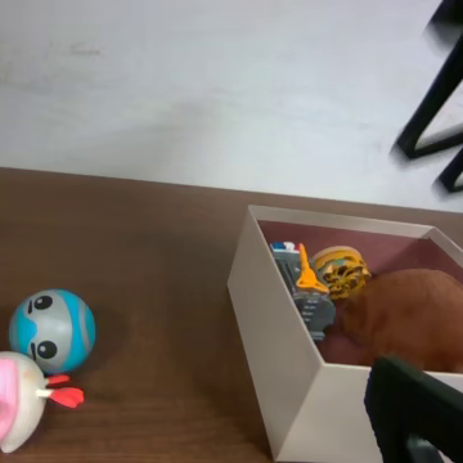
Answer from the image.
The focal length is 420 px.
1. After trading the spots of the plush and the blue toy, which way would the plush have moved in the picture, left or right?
Left.
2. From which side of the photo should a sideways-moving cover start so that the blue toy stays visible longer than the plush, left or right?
Right.
